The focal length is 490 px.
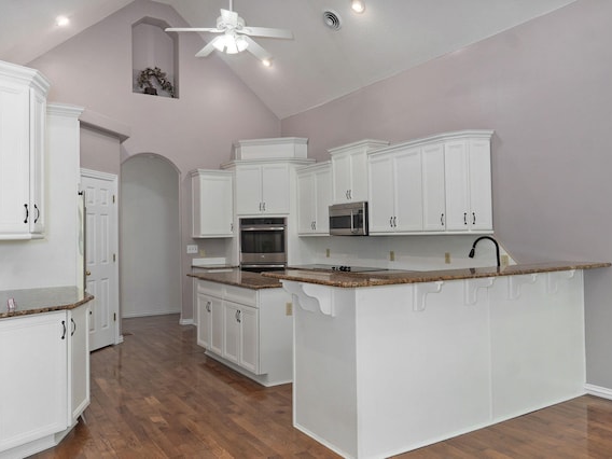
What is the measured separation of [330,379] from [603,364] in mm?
2460

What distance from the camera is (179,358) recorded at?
18.2 feet

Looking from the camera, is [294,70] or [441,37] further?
[294,70]

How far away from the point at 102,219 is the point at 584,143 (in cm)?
540

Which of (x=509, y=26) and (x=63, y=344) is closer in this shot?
(x=63, y=344)

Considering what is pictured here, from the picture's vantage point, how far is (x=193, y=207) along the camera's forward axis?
25.1ft

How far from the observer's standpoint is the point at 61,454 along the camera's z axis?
3.06m

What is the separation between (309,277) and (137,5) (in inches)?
249

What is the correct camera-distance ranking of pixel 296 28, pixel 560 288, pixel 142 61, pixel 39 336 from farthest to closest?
1. pixel 142 61
2. pixel 296 28
3. pixel 560 288
4. pixel 39 336

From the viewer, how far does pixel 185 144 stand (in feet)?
25.6

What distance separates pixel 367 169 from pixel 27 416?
162 inches

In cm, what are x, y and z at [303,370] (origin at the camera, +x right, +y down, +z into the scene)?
(-2, 94, 327)

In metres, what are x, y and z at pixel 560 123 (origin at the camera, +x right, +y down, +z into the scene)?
(2.19, -0.91, 4.21)

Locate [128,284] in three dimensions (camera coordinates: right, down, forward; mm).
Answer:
(-3019, 945, 8366)

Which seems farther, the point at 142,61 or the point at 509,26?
the point at 142,61

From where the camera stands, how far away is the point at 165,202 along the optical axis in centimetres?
879

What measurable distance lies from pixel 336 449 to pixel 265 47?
231 inches

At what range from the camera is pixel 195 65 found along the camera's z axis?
794 centimetres

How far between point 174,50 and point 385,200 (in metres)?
4.69

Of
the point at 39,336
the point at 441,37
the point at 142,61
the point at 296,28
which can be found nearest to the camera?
the point at 39,336

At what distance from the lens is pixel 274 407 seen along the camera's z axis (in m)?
3.84

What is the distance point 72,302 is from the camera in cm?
317

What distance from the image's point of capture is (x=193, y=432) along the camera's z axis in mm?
3371
